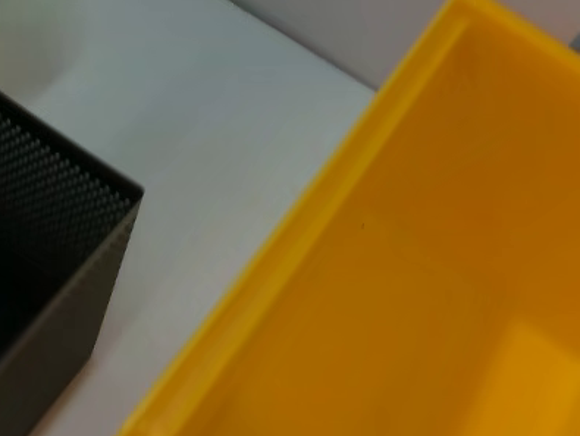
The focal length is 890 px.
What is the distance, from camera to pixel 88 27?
389mm

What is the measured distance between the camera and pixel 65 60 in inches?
14.72

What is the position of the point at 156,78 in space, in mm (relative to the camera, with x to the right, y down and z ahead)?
(-58, -61, 385)

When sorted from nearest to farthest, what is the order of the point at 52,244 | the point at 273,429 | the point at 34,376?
the point at 34,376
the point at 52,244
the point at 273,429

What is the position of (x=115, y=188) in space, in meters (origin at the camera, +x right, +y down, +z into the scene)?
(-0.049, -0.008, 0.247)

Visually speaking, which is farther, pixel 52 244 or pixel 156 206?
pixel 156 206

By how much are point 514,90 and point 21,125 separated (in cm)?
16.8

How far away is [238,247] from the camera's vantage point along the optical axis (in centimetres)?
35.3

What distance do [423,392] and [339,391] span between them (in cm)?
3.4

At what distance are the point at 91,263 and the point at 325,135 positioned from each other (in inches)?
7.58

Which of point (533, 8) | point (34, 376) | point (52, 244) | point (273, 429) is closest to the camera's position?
point (34, 376)

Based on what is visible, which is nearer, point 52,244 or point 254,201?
point 52,244

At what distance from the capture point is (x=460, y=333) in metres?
0.360

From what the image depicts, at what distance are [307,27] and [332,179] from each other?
0.183 meters

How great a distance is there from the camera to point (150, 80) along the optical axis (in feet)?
1.259

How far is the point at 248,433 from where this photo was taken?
31.2cm

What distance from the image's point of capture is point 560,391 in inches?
14.17

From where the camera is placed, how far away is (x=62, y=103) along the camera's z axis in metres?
0.363

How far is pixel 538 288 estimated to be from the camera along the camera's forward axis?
362 mm

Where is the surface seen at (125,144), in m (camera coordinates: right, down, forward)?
(-0.068, -0.030, 0.362)

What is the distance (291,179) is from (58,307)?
6.90 inches

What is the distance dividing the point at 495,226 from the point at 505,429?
77 mm
